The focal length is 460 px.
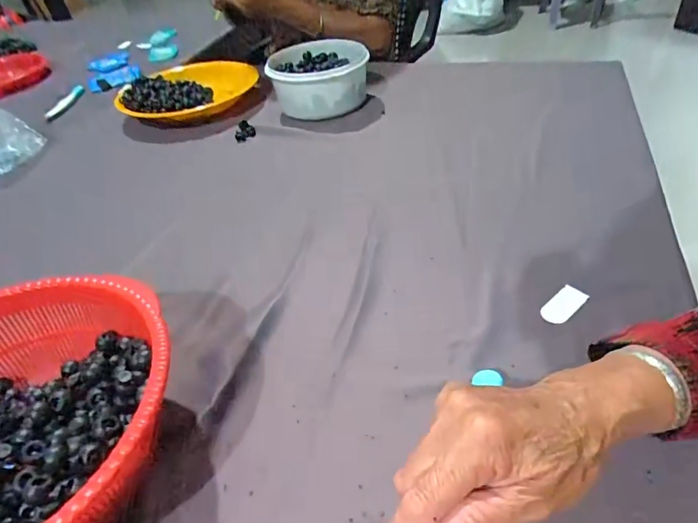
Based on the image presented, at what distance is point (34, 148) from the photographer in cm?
76.1

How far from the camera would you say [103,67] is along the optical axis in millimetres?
1105

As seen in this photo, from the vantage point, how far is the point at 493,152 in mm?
913

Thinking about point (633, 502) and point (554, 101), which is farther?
point (554, 101)

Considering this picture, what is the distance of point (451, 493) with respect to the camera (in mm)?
199

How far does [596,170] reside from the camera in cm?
105.5

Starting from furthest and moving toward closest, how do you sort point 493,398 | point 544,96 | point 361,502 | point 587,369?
point 544,96 → point 361,502 → point 587,369 → point 493,398

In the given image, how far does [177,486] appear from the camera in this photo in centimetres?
31.5

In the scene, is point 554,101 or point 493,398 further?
point 554,101

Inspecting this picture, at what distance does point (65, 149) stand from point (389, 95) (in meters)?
0.701

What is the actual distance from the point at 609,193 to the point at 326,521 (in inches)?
42.63

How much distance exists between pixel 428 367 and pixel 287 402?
0.387ft

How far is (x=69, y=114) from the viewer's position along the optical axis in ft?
3.139

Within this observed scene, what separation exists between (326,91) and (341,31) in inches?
13.29

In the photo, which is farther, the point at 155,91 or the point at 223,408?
the point at 155,91

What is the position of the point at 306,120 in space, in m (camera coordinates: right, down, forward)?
(-0.068, -0.226, 0.762)

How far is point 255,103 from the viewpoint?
787 mm

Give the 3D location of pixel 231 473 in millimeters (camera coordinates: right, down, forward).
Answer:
(-83, 152, 323)

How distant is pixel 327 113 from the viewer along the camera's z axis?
29.58 inches

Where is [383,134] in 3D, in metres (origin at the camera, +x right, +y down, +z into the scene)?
(0.061, -0.218, 0.809)

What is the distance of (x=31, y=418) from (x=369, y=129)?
2.060 feet

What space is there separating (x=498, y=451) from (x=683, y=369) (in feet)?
0.480

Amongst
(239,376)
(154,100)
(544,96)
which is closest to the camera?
(239,376)
